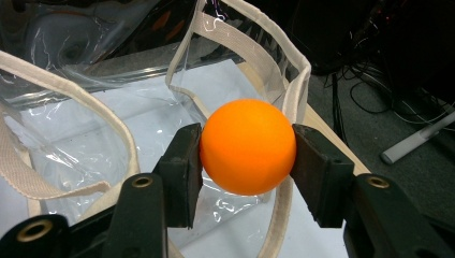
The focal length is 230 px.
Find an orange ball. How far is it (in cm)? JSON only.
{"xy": [248, 145], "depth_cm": 8.0}
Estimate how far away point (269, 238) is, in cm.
13.3
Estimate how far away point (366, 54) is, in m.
1.619
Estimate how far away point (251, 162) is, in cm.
7.9
